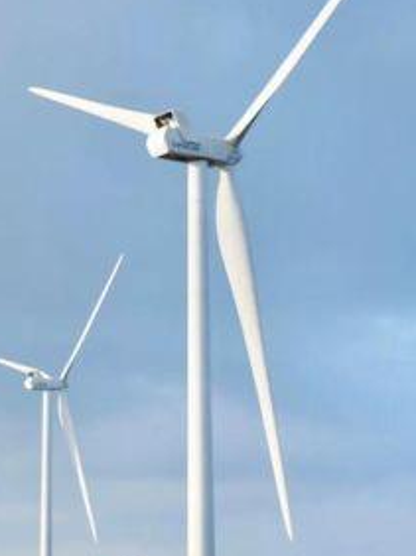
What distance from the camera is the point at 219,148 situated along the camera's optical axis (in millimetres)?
54808

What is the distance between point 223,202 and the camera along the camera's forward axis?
54.1 m

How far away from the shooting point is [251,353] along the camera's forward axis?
159 feet

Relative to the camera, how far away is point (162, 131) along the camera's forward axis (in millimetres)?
54600

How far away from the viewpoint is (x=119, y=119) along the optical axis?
5802 cm

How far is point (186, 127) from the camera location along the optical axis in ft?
180

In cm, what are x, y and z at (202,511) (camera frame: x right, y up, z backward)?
(-23, -926, -5011)

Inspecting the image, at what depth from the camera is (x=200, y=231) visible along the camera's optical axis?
5369 centimetres

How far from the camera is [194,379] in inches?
2035

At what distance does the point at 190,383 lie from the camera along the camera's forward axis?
51820mm
